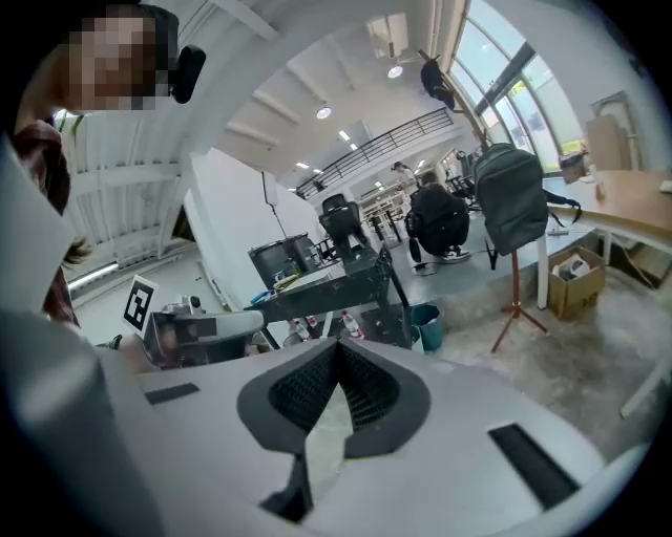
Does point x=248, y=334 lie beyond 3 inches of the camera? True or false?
True

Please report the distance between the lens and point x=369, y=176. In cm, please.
Roughly 570.1 centimeters

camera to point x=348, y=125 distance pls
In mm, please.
Roughly 5060 millimeters

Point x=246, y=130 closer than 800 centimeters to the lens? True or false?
True

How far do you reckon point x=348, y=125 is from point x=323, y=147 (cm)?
Roughly 131.1 centimeters

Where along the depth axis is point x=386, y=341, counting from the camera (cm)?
Roughly 84.4 centimeters

